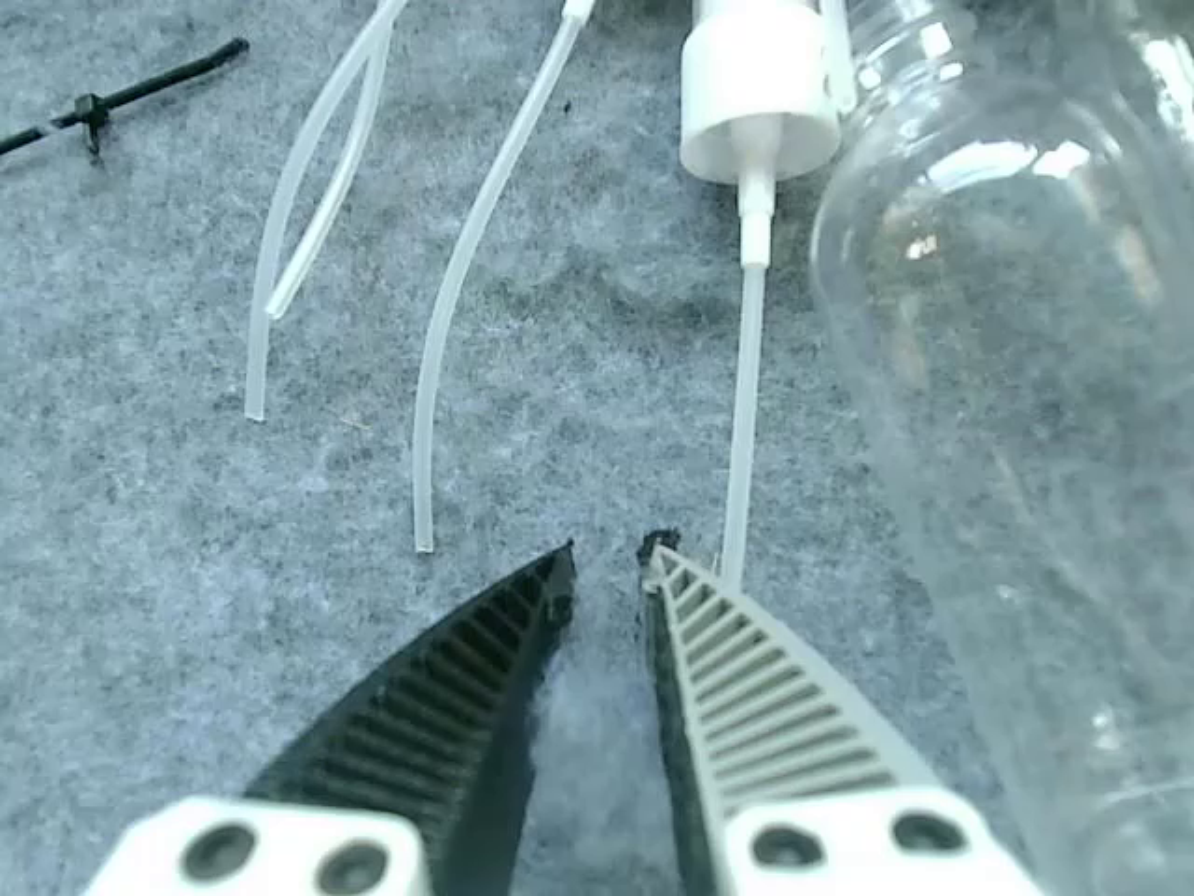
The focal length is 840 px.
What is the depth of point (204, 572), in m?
0.154
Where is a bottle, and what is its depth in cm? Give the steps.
Position in the image: (1004, 247)
Edge pixels: (1002, 53), (1002, 777)
Size in the image = 777 - 53 = 724 px
Physical size ≈ 10.7 cm
Depth = focal length · physical size / size in the image = 840 · 10.7 / 724 = 12.4 cm
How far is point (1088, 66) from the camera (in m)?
0.125
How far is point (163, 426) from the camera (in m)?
0.158
